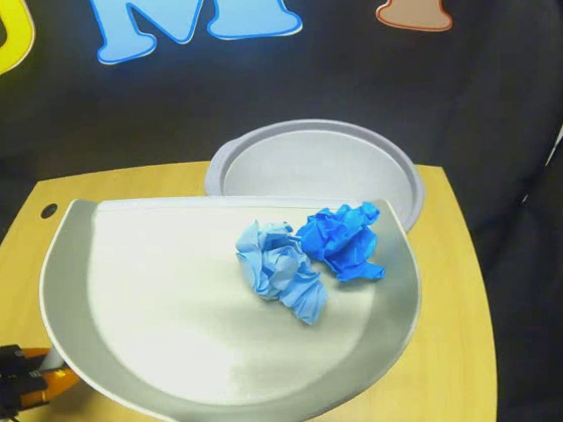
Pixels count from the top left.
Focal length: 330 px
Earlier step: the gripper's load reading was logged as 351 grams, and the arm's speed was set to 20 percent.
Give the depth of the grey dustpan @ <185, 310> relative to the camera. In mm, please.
160
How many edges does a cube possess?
A cube possesses twelve edges.
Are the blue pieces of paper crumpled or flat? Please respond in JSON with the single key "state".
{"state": "crumpled"}
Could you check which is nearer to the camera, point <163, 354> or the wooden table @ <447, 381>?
point <163, 354>
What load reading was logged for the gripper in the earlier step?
The logged load reading was 351 grams.
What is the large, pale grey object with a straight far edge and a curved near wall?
A dustpan
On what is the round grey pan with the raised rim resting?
The wooden surface
